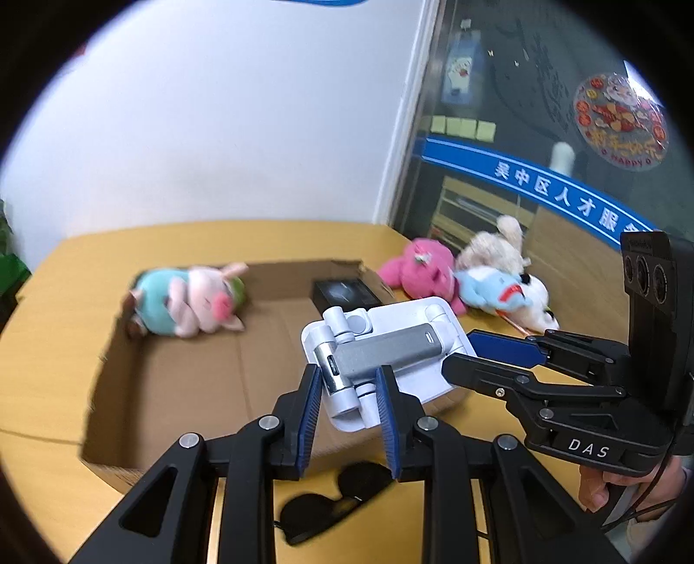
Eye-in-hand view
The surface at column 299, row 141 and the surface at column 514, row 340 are ninety-one centimetres apart.
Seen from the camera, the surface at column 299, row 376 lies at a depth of thirty-six centimetres.
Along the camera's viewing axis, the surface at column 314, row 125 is seventy-eight centimetres out.
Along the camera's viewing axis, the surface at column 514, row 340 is fifteen centimetres out.
